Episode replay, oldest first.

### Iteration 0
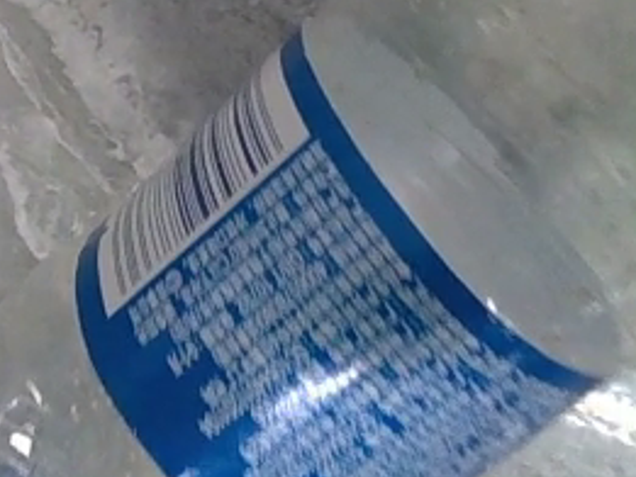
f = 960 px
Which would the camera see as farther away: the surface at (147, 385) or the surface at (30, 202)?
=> the surface at (30, 202)

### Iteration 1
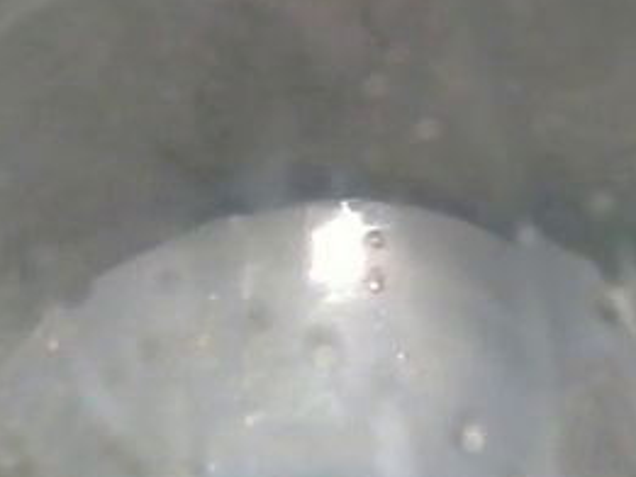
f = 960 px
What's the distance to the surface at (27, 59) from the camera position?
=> 9 cm

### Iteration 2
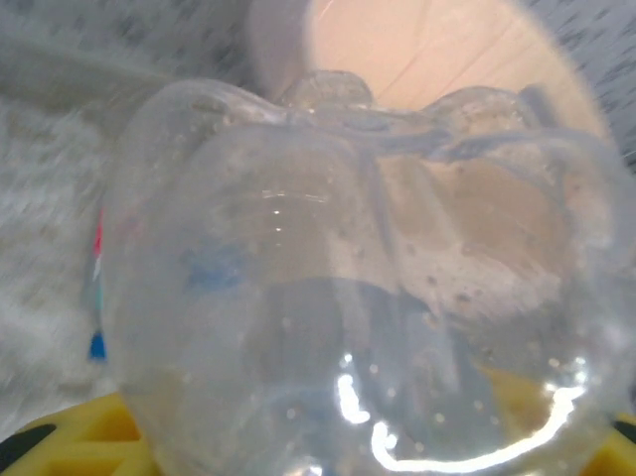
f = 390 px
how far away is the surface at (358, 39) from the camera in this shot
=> 35 cm

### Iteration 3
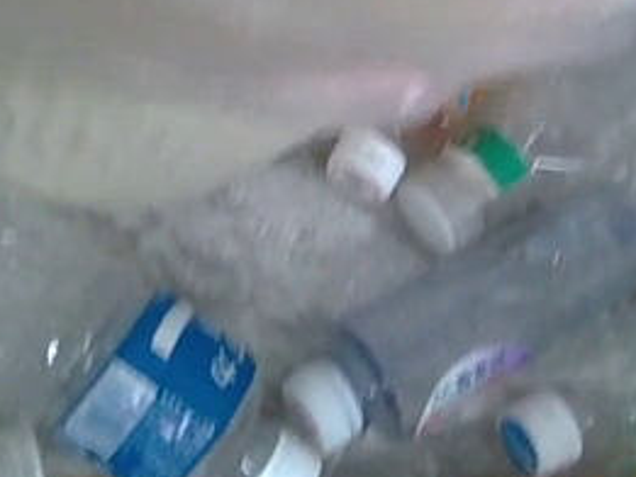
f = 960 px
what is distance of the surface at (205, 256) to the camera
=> 41 cm
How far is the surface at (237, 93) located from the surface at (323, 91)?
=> 2 cm
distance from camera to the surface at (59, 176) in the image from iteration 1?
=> 9 cm

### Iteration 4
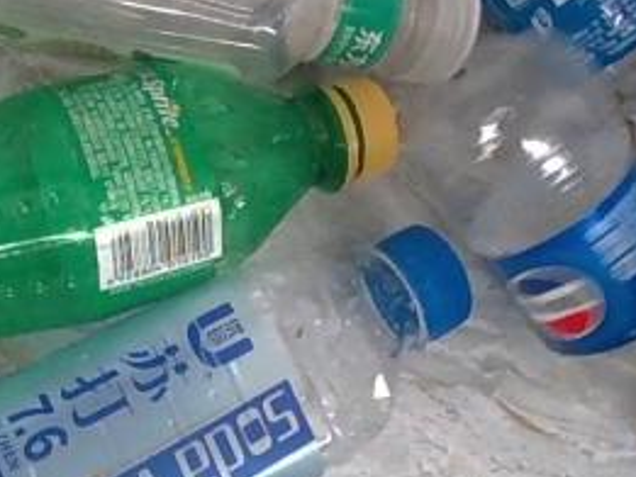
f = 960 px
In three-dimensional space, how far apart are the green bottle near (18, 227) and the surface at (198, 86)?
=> 6 cm
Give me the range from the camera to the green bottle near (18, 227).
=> 22 cm
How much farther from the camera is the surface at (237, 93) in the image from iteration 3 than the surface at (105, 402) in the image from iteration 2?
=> 13 cm
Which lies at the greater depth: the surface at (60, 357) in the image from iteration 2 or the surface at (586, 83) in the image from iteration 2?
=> the surface at (586, 83) in the image from iteration 2
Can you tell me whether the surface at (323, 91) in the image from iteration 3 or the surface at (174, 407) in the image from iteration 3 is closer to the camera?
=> the surface at (323, 91) in the image from iteration 3
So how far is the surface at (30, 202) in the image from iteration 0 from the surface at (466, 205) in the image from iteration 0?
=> 9 cm
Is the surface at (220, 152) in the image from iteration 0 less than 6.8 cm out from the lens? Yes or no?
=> no
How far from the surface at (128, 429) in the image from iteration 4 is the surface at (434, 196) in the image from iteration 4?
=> 12 cm
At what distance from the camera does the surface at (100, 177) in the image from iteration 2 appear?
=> 43 cm
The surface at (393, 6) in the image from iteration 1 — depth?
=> 8 cm
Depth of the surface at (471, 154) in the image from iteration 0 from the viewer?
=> 10 cm
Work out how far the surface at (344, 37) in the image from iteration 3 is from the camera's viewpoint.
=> 15 cm
